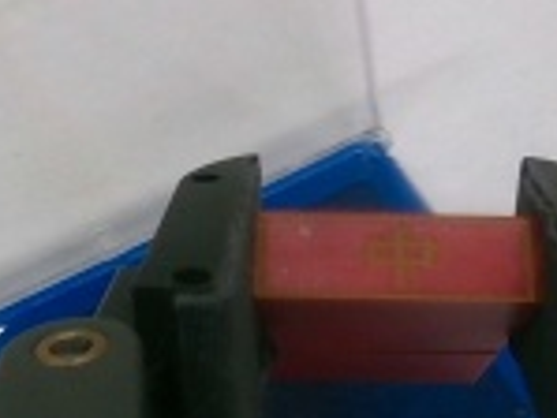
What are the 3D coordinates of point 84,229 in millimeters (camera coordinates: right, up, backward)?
(-47, -5, -202)

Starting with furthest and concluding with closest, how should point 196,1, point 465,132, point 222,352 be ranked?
1. point 196,1
2. point 465,132
3. point 222,352

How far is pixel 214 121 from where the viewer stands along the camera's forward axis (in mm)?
218

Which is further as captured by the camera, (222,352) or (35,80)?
(35,80)

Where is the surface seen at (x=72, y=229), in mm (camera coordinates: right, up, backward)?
(-50, -5, -202)

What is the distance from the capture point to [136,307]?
0.269 feet

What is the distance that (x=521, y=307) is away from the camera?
9.6 centimetres

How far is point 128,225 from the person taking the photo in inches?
7.98

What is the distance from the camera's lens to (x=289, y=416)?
0.161 meters

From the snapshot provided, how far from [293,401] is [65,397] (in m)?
0.097

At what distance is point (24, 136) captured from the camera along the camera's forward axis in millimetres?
216

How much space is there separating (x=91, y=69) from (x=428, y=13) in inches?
3.74

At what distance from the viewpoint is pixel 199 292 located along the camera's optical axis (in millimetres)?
80

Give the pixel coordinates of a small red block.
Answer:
(390,281)

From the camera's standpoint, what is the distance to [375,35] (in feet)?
0.763

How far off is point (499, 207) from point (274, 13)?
85 mm

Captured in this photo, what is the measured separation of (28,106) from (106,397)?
164 mm

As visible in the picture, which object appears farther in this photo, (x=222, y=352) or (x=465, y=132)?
(x=465, y=132)
